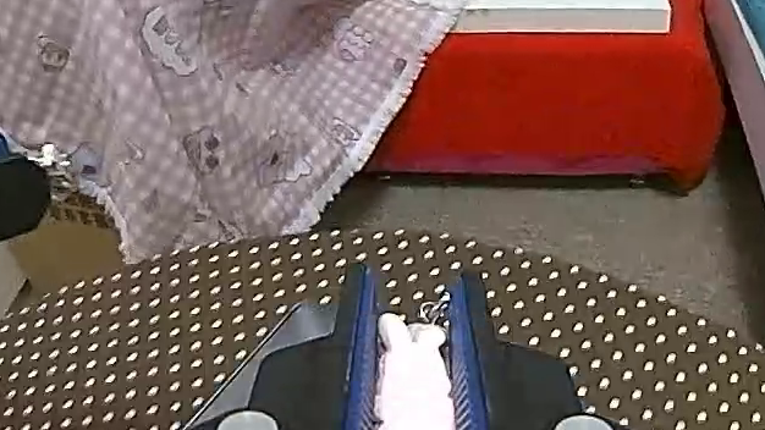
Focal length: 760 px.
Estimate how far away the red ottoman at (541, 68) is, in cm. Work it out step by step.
True size ≈ 49.7 cm
Edges: (426, 62), (717, 78)
Apparent size = √((717 − 426)² + (78 − 62)²) = 291 px
Depth = focal length × true size ÷ apparent size = 760 × 49.7 ÷ 291 = 129.8 cm
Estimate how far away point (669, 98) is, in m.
1.238
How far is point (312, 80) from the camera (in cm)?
120.3
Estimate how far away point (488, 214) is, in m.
1.387
